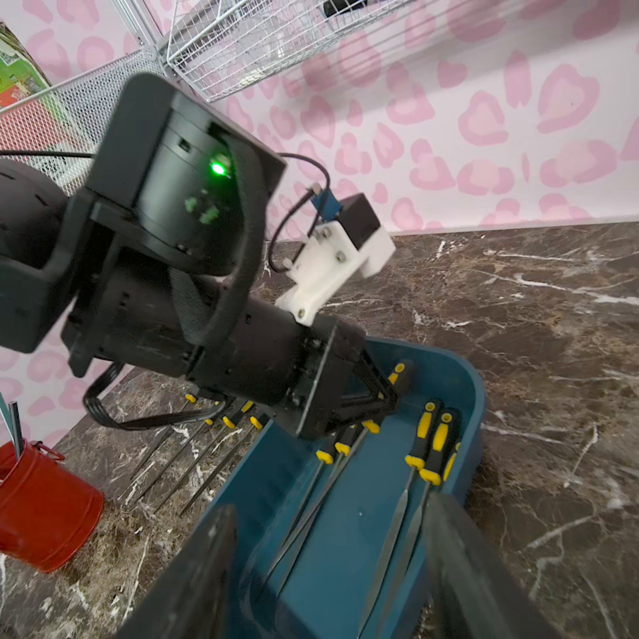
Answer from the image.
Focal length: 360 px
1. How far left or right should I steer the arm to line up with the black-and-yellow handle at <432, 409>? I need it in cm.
Right 9.3 cm
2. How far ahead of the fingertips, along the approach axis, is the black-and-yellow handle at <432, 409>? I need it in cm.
19.0 cm
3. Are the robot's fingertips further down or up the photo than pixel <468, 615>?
Up
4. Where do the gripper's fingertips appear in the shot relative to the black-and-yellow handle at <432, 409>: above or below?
Below
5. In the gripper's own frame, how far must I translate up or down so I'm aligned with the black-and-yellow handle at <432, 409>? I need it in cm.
Down 11.9 cm
